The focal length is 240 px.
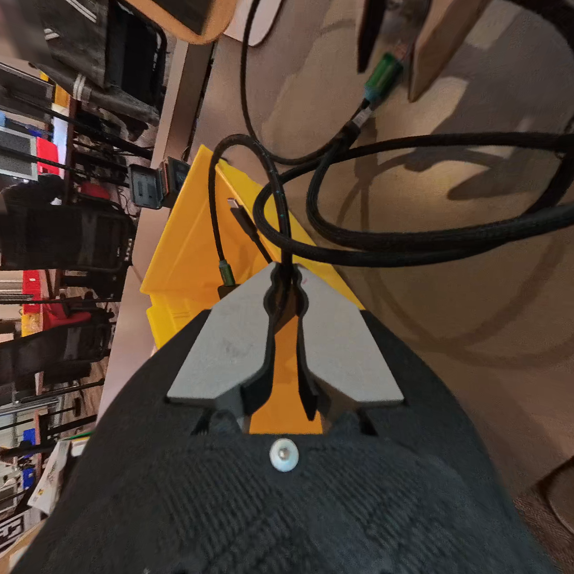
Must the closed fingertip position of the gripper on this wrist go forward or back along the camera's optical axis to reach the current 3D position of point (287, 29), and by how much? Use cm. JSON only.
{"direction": "forward", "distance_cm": 13.9}

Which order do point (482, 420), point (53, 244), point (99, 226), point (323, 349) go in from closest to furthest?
point (323, 349), point (482, 420), point (53, 244), point (99, 226)

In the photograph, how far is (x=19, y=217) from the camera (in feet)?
4.59

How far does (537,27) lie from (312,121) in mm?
175

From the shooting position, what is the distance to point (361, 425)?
0.06m

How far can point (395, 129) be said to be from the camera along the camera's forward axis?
209 mm

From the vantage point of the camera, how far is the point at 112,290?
94.94 inches

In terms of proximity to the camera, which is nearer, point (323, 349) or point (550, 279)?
point (323, 349)

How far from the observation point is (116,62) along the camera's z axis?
1.34m

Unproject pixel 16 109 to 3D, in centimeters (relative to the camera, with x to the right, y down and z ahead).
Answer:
(-134.6, -88.3, 119.8)

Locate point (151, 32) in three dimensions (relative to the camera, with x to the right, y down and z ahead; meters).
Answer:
(-0.798, -1.495, 1.414)

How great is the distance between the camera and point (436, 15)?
10.5cm

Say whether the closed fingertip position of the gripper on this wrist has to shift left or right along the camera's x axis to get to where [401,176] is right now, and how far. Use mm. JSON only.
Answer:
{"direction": "right", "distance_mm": 99}

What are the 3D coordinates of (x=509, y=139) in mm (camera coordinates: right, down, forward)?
(140, -93, 152)

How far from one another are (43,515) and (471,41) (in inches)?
120.73

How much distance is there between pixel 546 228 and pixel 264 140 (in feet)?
1.03

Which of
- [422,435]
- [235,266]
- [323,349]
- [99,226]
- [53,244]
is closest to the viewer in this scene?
[422,435]

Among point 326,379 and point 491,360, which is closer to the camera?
point 326,379

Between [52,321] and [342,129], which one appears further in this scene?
[52,321]

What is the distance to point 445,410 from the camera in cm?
6.2

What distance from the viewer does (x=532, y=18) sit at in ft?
0.51

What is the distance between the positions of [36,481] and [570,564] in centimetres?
468.2

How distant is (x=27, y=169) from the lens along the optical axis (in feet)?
4.36

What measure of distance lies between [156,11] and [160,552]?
385 millimetres

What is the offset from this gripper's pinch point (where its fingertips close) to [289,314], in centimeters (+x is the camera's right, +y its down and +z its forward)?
(0.2, 3.9, 6.5)

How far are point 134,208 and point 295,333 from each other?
313.3 cm

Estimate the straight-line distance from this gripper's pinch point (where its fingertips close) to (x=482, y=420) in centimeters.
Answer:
17.7
